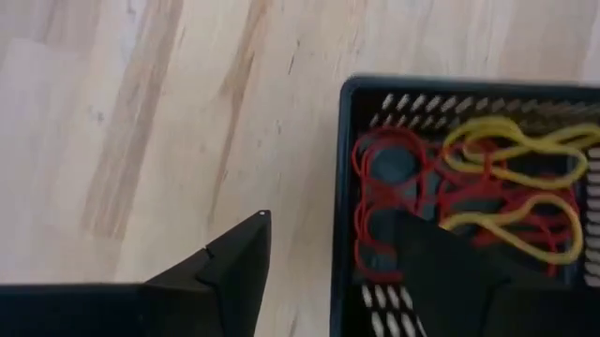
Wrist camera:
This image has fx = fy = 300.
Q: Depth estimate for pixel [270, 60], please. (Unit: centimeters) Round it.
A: Looks like 17 cm.
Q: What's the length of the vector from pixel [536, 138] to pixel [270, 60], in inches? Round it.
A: Just about 6 in.
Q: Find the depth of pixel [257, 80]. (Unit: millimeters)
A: Depth: 174 mm.
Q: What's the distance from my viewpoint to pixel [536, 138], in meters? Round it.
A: Looks like 0.16 m.
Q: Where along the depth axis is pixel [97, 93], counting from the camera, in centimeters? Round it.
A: That's 17 cm.
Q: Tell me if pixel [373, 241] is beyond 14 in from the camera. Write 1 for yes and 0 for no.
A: 0
